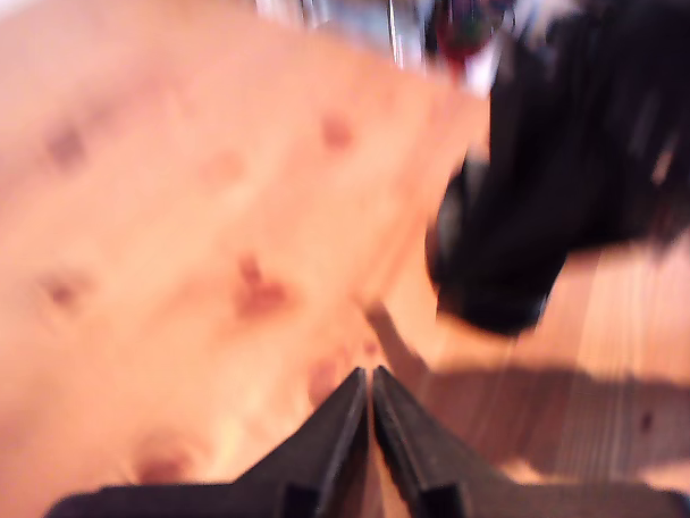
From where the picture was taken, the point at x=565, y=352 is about 36.9 centimeters away.
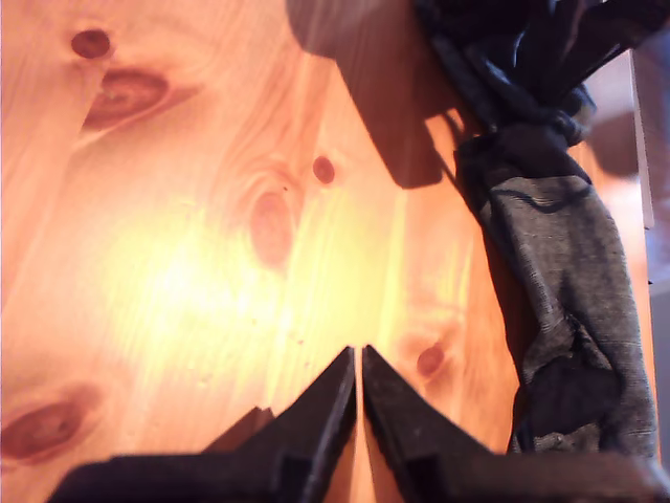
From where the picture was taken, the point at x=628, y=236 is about 30.4 centimeters away.
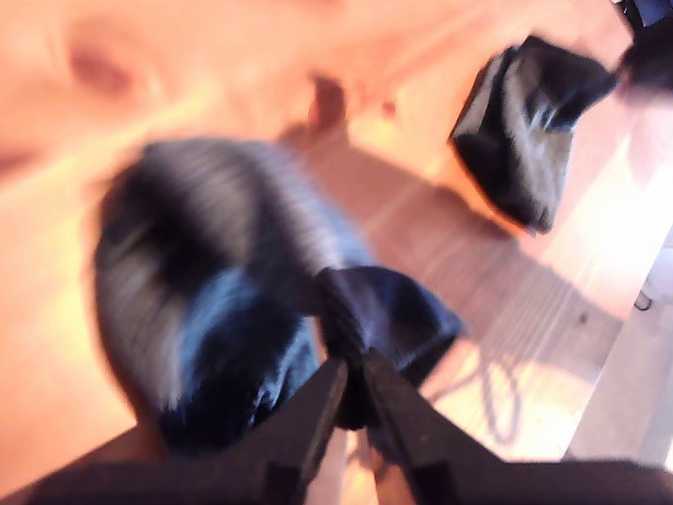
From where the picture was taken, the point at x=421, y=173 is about 28.6 centimeters away.
